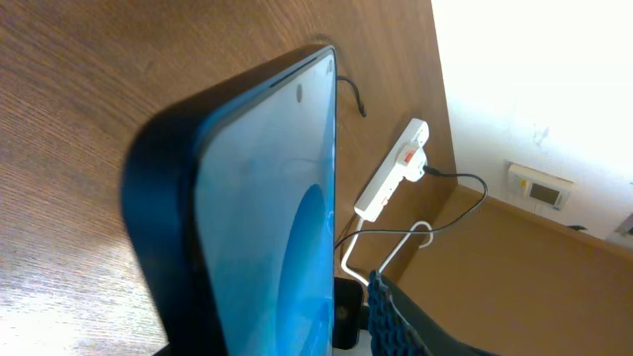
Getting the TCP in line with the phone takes 10 mm left and 55 mm up.
